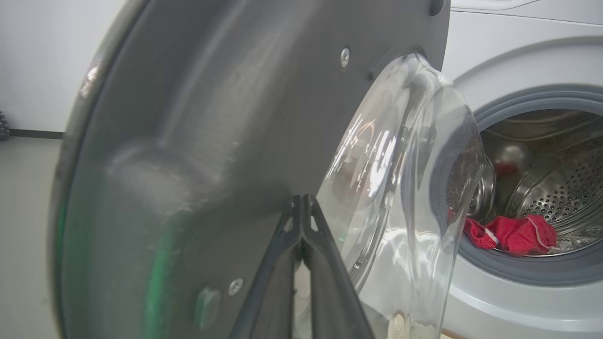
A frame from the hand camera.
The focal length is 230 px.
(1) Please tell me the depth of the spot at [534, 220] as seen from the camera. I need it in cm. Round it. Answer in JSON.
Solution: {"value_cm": 42}
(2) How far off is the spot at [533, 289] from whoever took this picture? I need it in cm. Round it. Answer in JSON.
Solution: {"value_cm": 38}
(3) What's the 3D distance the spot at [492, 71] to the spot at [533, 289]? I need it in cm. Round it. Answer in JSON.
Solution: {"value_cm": 38}
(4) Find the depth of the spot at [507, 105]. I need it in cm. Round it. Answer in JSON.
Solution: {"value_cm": 34}
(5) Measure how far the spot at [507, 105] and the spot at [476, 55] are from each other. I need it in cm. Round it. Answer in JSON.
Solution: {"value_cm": 9}
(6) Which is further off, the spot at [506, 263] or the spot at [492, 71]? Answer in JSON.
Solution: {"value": "spot at [506, 263]"}
